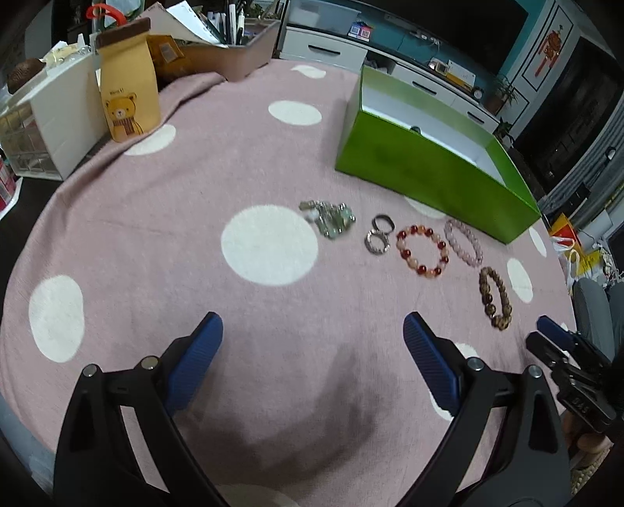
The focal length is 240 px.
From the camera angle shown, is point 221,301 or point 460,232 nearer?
point 221,301

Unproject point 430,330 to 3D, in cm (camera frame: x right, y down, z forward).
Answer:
(5.2, 3.7, 9.1)

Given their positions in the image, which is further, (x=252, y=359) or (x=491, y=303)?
(x=491, y=303)

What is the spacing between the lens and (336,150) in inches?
10.09

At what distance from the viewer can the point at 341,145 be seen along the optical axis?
23.3 cm

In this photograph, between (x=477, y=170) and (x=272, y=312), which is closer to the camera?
(x=272, y=312)

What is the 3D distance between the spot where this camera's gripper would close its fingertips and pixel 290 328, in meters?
0.027

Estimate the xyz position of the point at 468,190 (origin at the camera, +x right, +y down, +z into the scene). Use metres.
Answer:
(0.168, -0.061, 0.212)

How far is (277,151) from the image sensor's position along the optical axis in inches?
9.12

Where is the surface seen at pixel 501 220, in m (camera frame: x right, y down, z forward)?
(0.237, -0.034, 0.230)

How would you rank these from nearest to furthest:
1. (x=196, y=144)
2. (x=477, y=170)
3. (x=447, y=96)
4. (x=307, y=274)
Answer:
1. (x=307, y=274)
2. (x=477, y=170)
3. (x=196, y=144)
4. (x=447, y=96)

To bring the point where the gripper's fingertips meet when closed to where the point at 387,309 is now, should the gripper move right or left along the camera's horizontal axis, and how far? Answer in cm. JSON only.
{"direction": "right", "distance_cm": 5.6}

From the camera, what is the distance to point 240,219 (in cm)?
17.8

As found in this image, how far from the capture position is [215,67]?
27.9 centimetres

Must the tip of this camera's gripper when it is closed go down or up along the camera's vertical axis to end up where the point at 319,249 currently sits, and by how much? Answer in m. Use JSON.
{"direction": "up", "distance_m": 0.033}

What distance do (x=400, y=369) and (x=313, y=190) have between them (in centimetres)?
16.6

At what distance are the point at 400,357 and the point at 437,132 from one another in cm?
37.9

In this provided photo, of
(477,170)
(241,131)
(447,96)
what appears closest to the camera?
(477,170)

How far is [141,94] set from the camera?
0.166 m

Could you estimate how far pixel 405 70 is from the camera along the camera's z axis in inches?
52.99

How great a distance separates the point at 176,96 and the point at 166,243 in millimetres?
224

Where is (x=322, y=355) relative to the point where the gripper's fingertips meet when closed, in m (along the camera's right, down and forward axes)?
(0.007, 0.034, 0.011)

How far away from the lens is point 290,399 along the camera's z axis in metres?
0.122

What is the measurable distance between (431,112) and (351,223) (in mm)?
290

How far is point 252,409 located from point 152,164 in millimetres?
223

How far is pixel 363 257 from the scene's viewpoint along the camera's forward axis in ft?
0.619

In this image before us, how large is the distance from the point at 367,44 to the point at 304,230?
6.007 feet
